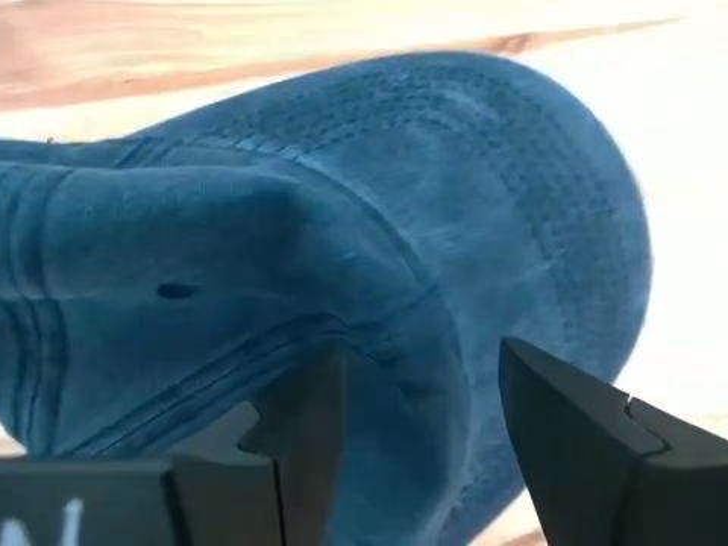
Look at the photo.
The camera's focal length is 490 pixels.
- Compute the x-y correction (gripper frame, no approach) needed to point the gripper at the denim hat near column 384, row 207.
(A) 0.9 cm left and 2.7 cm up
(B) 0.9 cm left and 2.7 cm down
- A
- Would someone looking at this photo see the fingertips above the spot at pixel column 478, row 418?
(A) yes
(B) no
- A
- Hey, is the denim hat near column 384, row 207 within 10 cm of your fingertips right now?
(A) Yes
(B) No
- A
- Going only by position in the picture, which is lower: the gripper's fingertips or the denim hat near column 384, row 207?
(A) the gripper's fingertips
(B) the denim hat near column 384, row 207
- A
